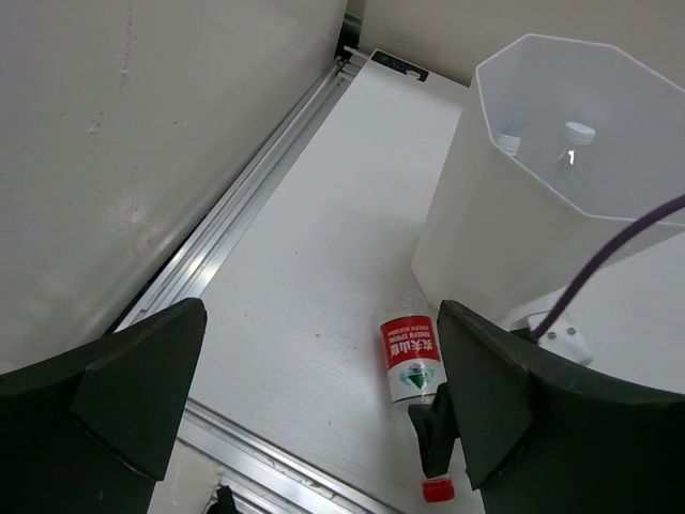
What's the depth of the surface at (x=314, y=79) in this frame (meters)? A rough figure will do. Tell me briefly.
From where the picture was taken, the surface at (x=314, y=79) is about 0.78 m away.
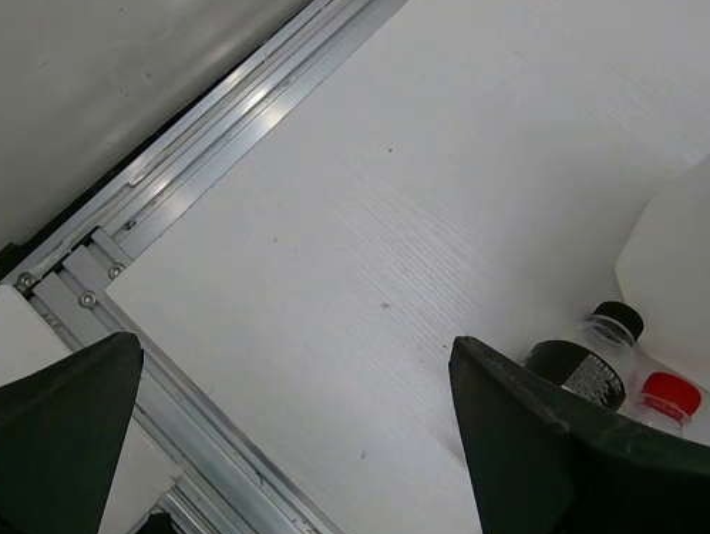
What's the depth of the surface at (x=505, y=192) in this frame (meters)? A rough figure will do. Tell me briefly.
From where the picture was taken, the surface at (x=505, y=192) is about 0.43 m away.
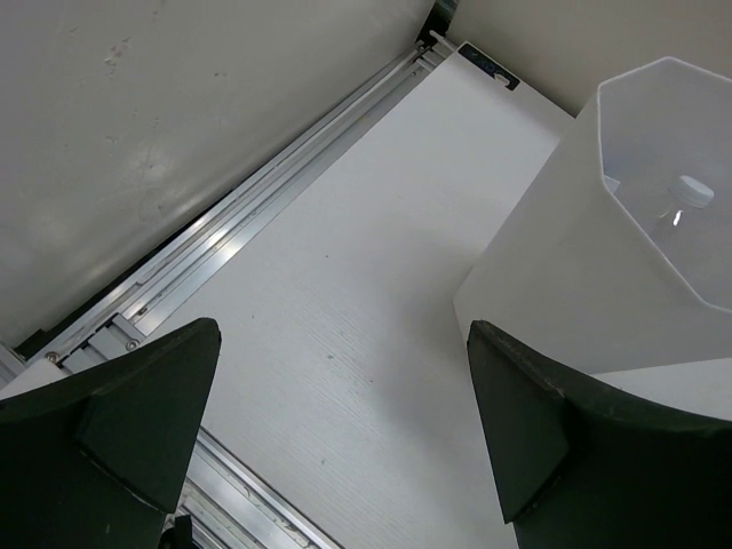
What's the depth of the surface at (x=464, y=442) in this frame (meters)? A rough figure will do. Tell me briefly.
From where the picture was taken, the surface at (x=464, y=442) is about 0.47 m away.
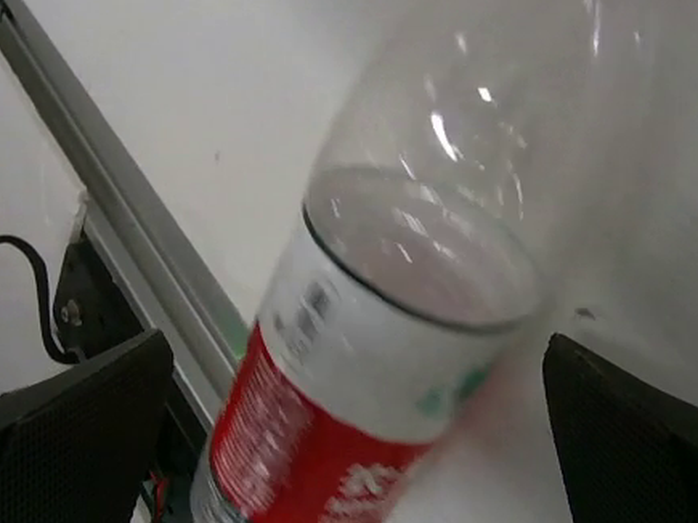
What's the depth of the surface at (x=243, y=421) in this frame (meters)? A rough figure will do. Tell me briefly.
From where the picture was taken, the surface at (x=243, y=421) is about 0.17 m away.
